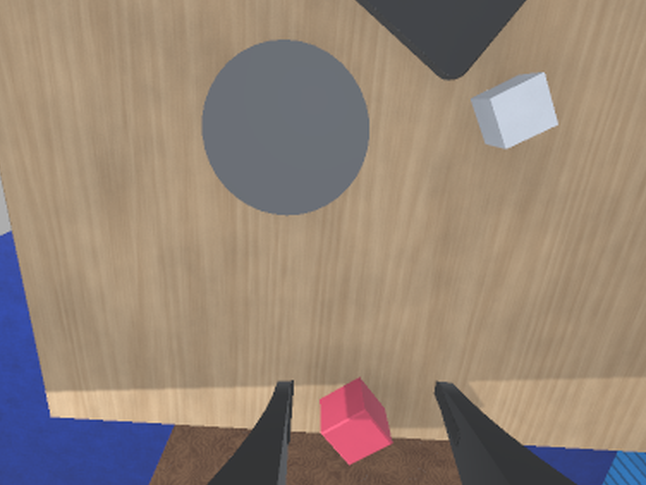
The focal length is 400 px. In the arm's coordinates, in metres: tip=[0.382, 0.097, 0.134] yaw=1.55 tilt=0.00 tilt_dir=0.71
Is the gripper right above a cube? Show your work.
Cube: at (354, 422)
Going straight down, the gripper lands at: (340, 248)
Gap right in the picture ≈ 0.010 m
Gap up in the picture ≈ -0.110 m
Picture right, in the arm's axes = (cos(yaw), sin(yaw)) = (cos(1.55), sin(1.55)) = (0.021, 1.000)
Picture up, in the arm's axes = (-sin(yaw), cos(yaw)) = (-1.000, 0.021)
Move = gap right × picture right + gap up × picture up = 0.010 × (0.021, 1.000) + (-0.110) × (-1.000, 0.021) = (0.110, 0.008) m
New position = tip + move = (0.382, 0.097) + (0.110, 0.008) = (0.492, 0.105) m
Length of the move = √(0.110² + 0.008²) = 0.110 m
Lined up (within 0.02 m)? 0.110 ≥ 0.02, so no
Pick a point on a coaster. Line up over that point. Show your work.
Coaster: at (286, 128)
Going straight down, the gripper lands at: (340, 248)
Gap right in the picture ≈ -0.034 m
Gap up in the picture ≈ 0.074 m
Picture right, in the arm's axes = (cos(yaw), sin(yaw)) = (cos(1.55), sin(1.55)) = (0.021, 1.000)
Picture up, in the arm's axes = (-sin(yaw), cos(yaw)) = (-1.000, 0.021)
Move = gap right × picture right + gap up × picture up = -0.034 × (0.021, 1.000) + 0.074 × (-1.000, 0.021) = (-0.075, -0.032) m
New position = tip + move = (0.382, 0.097) + (-0.075, -0.032) = (0.307, 0.065) m
Length of the move = √((-0.075)² + (-0.032)²) = 0.082 m
Lined up to begin with (within 0.02 m)? 0.082 ≥ 0.02, so no
